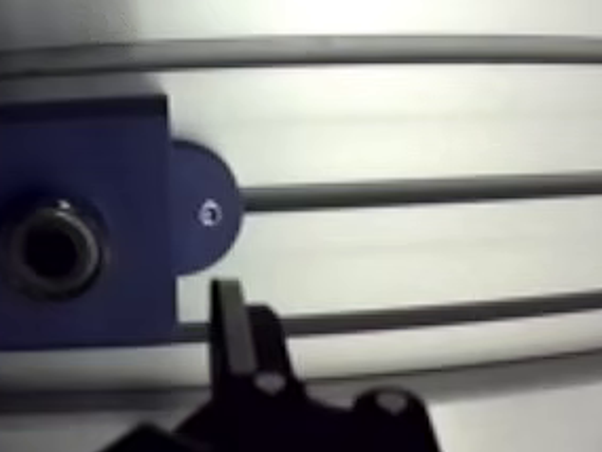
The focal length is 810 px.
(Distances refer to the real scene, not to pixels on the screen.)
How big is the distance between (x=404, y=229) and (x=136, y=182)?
9.9 centimetres

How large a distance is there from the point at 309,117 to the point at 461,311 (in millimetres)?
101

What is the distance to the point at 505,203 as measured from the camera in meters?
0.288

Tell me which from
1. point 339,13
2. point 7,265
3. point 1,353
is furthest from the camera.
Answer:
point 1,353

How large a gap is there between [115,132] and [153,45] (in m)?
0.037

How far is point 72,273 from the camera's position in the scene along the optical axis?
231mm

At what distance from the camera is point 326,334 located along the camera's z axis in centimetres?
29.6

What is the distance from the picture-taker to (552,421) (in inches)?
12.55

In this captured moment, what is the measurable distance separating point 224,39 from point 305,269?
8.5cm

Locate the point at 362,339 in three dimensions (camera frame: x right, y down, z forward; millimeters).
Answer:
(23, 42, 300)

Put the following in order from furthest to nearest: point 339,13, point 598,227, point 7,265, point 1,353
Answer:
1. point 598,227
2. point 1,353
3. point 339,13
4. point 7,265

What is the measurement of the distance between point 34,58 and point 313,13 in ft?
0.293

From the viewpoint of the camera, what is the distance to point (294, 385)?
0.130 m

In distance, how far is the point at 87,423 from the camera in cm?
28.5

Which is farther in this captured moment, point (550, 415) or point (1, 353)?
point (550, 415)

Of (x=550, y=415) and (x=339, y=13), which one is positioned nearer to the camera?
(x=339, y=13)

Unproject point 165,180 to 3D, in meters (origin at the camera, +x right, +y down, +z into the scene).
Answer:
(-0.040, -0.013, 0.235)

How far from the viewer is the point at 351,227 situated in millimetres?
280

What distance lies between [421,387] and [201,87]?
0.467 feet

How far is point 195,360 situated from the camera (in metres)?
0.292

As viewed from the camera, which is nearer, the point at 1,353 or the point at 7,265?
the point at 7,265

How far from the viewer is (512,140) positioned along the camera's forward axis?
27.8 centimetres

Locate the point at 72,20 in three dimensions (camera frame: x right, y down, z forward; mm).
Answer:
(-69, -63, 235)
